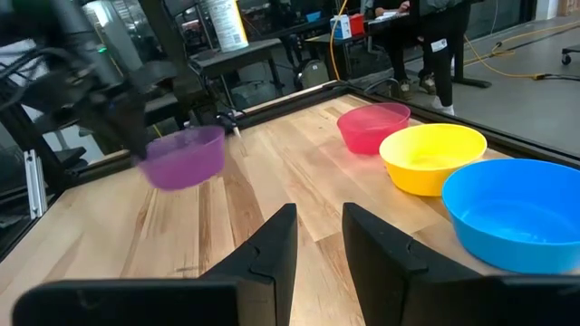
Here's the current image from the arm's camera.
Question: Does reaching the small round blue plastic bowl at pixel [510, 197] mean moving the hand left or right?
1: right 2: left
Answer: 1

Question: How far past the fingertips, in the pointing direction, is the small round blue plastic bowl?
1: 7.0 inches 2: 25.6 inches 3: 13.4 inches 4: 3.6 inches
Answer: 1

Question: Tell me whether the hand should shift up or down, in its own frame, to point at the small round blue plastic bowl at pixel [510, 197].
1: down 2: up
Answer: 1

